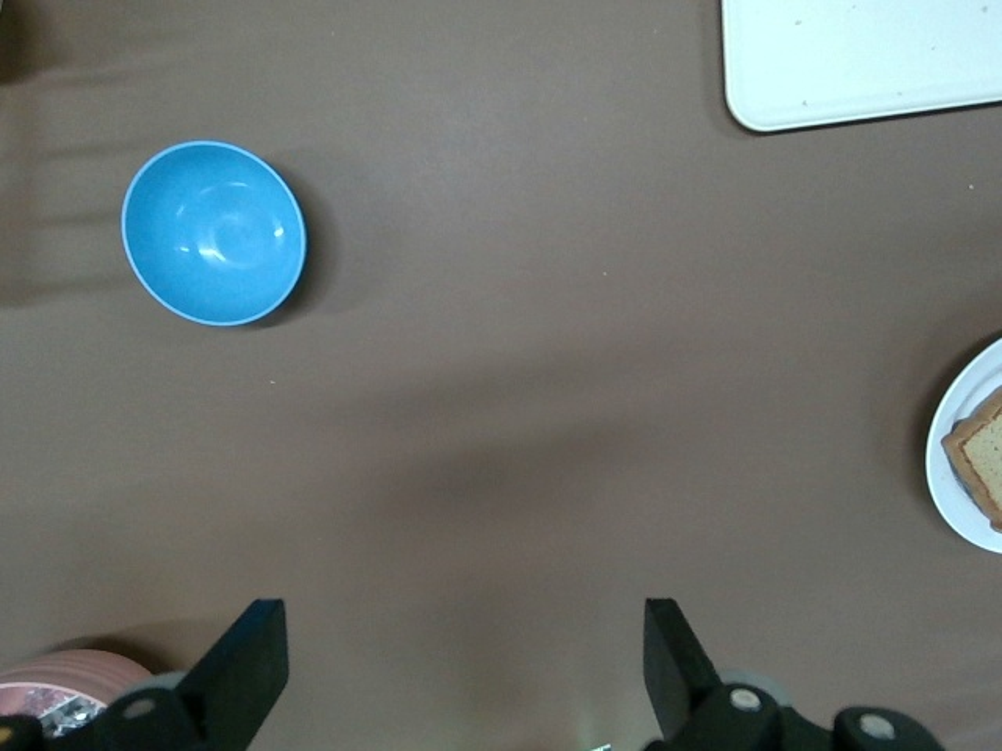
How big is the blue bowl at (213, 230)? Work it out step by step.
True size: about 13.1 cm
Edges: (122, 233), (304, 233)
Size in pixels = 304 - 122 = 182 px
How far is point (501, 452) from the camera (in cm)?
55.8
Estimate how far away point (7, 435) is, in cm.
53.9
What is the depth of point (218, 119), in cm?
48.5
